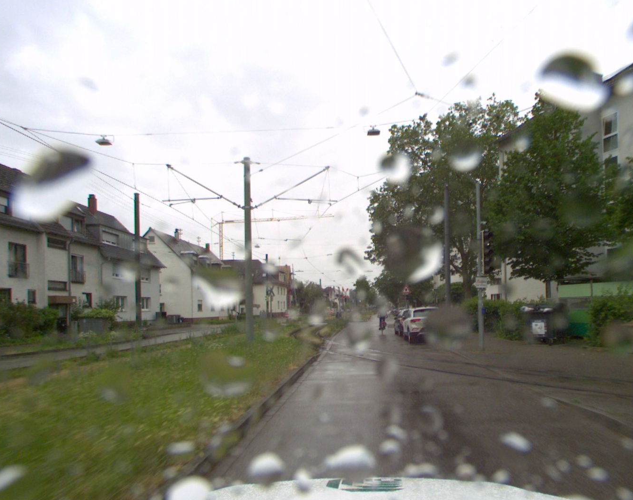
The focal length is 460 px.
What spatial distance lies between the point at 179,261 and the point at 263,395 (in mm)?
52263

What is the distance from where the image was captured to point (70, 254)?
115 ft

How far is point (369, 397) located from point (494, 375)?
11.3ft

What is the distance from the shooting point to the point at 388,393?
25.1ft

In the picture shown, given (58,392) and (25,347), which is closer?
(58,392)

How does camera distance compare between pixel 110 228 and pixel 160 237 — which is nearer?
pixel 110 228

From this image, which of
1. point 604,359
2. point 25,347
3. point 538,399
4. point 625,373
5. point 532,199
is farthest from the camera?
point 25,347

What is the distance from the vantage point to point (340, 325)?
105 feet

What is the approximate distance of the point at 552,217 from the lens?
64.2 feet

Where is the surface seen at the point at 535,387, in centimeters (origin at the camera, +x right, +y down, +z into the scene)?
(396, 243, 769)

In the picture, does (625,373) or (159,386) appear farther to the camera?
(625,373)

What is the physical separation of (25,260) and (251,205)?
20.2 metres

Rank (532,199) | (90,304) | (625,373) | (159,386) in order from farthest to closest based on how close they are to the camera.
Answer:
(90,304), (532,199), (625,373), (159,386)

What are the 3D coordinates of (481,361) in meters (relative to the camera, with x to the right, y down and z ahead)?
(4.49, 2.96, 11.81)

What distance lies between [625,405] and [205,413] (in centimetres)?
556

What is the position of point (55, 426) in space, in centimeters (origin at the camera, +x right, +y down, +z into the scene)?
(-276, 188, 499)

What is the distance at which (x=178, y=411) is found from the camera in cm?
494

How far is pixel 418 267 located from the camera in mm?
48099

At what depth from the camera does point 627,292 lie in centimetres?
1260

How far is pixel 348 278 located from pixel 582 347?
51.4 meters

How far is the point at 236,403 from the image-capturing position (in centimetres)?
614

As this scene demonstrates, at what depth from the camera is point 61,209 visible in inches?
1373

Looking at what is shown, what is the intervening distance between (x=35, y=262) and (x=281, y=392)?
2908 cm
